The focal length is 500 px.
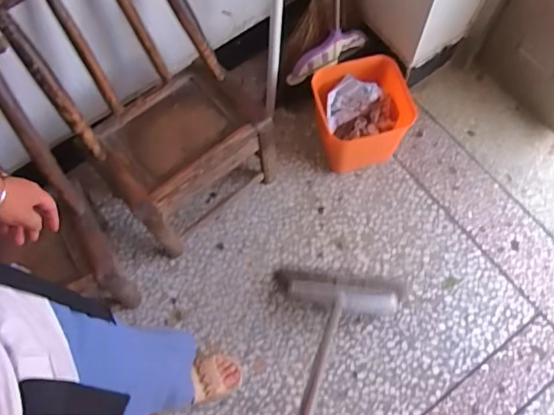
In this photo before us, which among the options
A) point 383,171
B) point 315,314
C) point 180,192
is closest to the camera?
point 180,192

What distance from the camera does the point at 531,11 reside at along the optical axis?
128.9 centimetres

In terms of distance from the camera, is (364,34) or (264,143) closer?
(264,143)

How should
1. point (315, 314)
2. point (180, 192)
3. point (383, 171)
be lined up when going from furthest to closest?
point (383, 171) → point (315, 314) → point (180, 192)

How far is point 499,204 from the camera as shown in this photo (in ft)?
4.565

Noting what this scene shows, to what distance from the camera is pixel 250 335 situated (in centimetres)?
128.5

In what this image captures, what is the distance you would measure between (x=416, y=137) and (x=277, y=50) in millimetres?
474

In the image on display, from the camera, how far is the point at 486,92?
1.505 meters

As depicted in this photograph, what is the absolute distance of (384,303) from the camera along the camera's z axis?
1.186m

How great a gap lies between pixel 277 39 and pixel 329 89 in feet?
0.842

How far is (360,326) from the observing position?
1.280 meters

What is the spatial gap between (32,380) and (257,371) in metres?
0.891

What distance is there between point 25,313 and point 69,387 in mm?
84

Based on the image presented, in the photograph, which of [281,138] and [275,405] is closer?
[275,405]

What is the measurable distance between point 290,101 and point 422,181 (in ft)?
1.467

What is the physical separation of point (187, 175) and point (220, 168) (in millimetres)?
109

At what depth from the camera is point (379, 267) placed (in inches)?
52.49

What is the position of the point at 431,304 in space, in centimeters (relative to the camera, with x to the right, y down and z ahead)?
(39.9, 25.1, 129.7)

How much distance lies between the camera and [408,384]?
4.051ft

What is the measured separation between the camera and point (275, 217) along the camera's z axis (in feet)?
4.585

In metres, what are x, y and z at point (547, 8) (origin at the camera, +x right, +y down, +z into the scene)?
(0.670, -0.493, 1.256)

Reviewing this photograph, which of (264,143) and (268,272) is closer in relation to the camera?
(264,143)

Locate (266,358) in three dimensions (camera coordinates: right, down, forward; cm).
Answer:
(-2.8, 38.2, 126.0)
